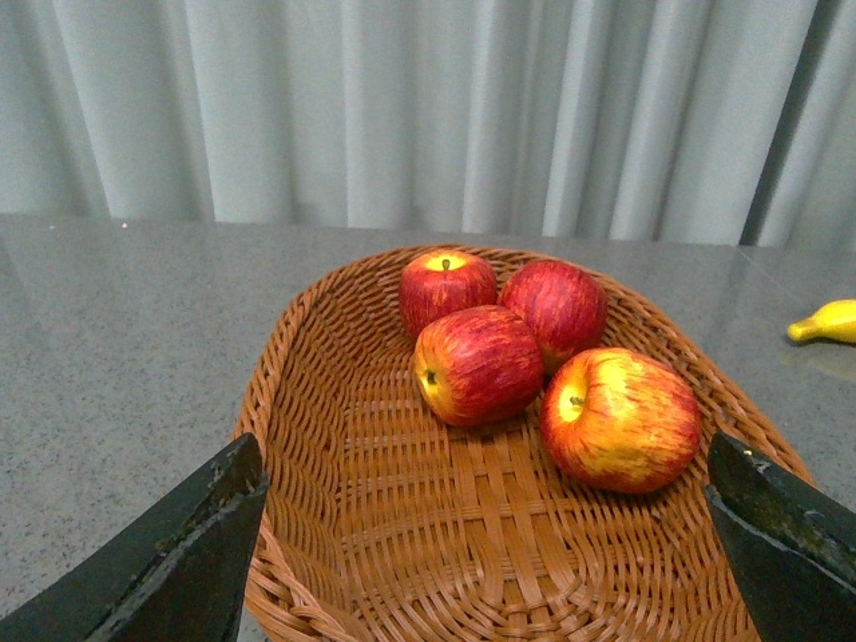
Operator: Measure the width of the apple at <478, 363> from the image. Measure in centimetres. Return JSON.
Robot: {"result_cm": 7.1}
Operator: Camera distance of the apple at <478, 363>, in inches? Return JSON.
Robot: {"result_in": 10.9}
